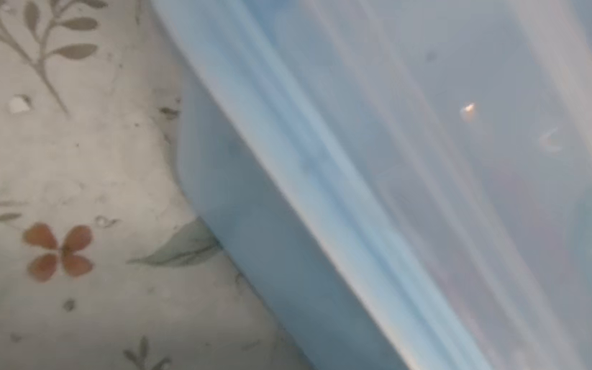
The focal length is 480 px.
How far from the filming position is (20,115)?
0.420ft

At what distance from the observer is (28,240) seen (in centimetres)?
12.1

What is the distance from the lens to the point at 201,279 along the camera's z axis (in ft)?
0.412

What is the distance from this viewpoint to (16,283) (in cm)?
11.8

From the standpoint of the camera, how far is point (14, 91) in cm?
12.9

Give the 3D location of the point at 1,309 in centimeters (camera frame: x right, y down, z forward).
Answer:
(-5.5, 2.4, 11.6)

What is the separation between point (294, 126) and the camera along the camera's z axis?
0.230ft

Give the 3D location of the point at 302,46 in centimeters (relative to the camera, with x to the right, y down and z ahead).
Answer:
(0.2, -1.9, 7.8)

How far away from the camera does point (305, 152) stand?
7.0cm

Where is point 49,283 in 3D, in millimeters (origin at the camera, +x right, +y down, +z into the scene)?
(-48, 20, 119)

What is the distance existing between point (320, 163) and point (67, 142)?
7.7cm

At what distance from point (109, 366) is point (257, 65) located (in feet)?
0.250

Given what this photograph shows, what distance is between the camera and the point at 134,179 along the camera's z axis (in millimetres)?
129

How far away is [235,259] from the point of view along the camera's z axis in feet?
0.409

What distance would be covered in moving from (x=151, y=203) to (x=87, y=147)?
0.016 metres
